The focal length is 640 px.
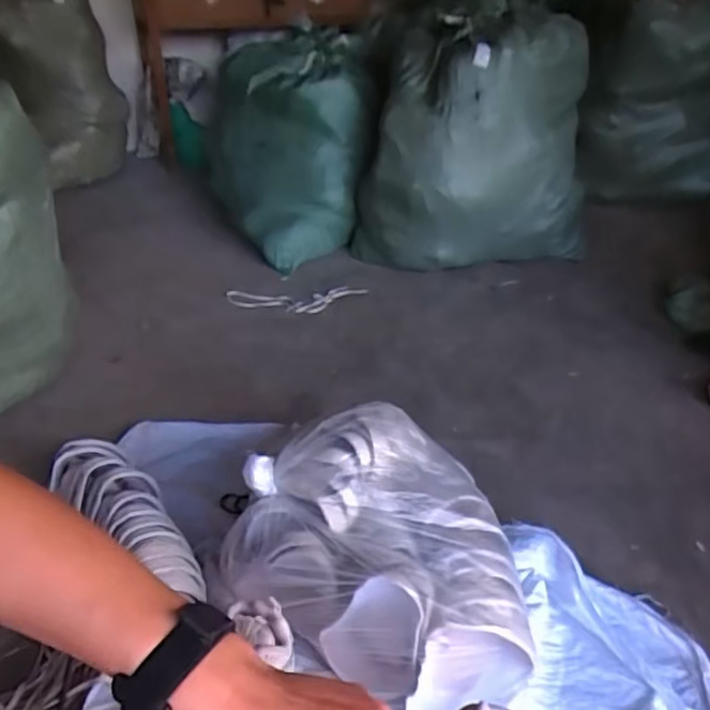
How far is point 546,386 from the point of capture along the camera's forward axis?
1.470 m

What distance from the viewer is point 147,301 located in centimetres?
181.3

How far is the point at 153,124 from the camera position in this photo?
7.210ft

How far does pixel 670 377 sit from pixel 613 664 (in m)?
0.737

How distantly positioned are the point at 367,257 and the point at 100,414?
0.867m

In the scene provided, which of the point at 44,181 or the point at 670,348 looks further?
the point at 670,348

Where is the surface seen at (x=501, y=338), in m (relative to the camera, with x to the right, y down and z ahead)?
(0.362, -0.040, 1.582)

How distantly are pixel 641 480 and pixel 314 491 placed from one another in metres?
0.702

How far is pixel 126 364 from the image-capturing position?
1.527 metres

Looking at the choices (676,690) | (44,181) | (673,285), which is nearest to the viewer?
(676,690)

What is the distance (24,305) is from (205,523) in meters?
0.549

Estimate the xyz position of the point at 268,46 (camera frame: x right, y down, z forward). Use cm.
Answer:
(-23.2, -82.4, 170.3)

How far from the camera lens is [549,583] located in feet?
3.382

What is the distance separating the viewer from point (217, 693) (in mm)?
319

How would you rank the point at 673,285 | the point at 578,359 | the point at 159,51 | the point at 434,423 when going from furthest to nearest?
the point at 159,51 > the point at 673,285 > the point at 578,359 > the point at 434,423

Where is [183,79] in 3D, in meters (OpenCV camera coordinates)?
(-0.549, -0.882, 2.042)

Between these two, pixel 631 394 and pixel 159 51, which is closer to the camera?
pixel 631 394

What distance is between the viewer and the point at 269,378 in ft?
4.996

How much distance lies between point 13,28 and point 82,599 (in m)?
2.055

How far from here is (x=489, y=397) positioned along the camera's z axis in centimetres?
145.1

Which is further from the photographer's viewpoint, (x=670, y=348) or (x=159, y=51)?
(x=159, y=51)

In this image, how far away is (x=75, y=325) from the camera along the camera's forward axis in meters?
1.505

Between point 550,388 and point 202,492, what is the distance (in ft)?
2.620
